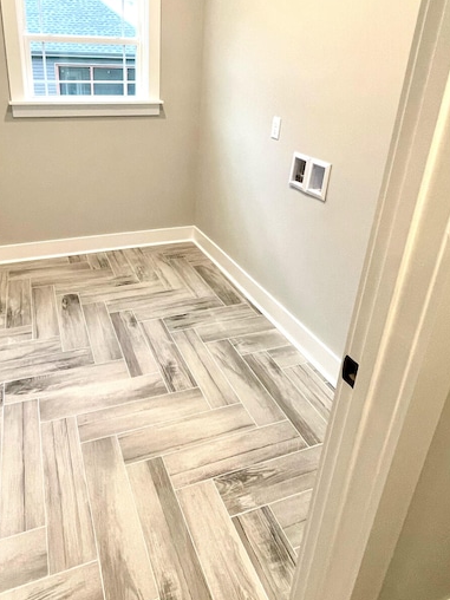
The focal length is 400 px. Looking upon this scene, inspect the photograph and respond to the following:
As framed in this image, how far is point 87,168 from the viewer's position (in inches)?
110

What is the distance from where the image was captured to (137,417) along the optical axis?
72.6 inches

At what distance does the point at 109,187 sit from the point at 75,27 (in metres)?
1.15

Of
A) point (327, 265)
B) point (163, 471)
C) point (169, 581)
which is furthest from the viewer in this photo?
point (327, 265)

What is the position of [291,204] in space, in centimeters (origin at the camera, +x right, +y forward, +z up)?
(35, 220, 54)

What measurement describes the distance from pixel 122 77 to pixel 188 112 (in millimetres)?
574

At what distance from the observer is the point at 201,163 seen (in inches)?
122

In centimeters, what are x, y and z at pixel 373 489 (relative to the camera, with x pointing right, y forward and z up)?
(26, 86, -33)

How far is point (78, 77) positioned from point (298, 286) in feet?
6.84

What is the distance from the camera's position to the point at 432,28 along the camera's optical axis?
0.51 meters

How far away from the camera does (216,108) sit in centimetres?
270

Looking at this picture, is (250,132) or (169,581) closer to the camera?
(169,581)

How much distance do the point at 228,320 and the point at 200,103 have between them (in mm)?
1704

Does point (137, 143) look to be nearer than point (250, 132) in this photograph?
No

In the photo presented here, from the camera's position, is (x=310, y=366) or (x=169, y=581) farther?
(x=310, y=366)

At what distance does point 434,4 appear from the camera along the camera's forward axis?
50cm

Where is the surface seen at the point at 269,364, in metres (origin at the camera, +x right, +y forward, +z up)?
(0.22, 2.24, -0.31)

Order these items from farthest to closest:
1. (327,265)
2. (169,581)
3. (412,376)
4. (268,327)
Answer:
(268,327) > (327,265) > (169,581) > (412,376)

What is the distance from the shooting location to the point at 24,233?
283 centimetres

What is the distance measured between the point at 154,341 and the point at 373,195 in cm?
134

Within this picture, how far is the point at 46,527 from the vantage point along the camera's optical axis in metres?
1.44

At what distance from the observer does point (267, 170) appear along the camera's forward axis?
232 cm

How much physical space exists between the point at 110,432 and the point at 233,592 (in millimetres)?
697
